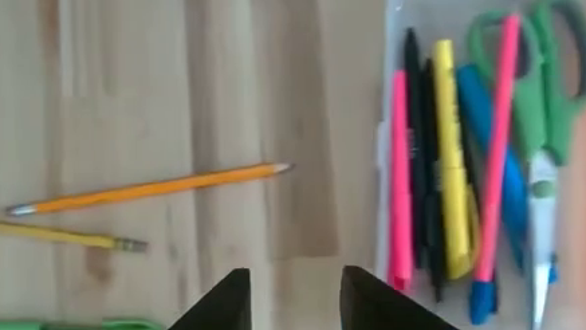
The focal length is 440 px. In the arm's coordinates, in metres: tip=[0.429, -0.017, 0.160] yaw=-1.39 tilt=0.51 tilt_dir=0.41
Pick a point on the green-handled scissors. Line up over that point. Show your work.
Green-handled scissors: pixel (543, 142)
Going straight down, the gripper lands at: (303, 275)
Error right in the image ≈ 0.133 m
Error up in the image ≈ 0.073 m
Image right, in the arm's axes = (cos(yaw), sin(yaw)) = (cos(-1.39), sin(-1.39)) = (0.180, -0.984)
Image up, in the arm's axes = (-sin(yaw), cos(yaw)) = (0.984, 0.180)
Move = error right × image right + error up × image up = 0.133 × (0.180, -0.984) + 0.073 × (0.984, 0.180) = (0.096, -0.118) m
New position = tip + move = (0.429, -0.017) + (0.096, -0.118) = (0.525, -0.135) m
Distance to move = √(0.096² + (-0.118)²) = 0.152 m
Lined up already (within 0.02 m)? 0.152 ≥ 0.02, so no
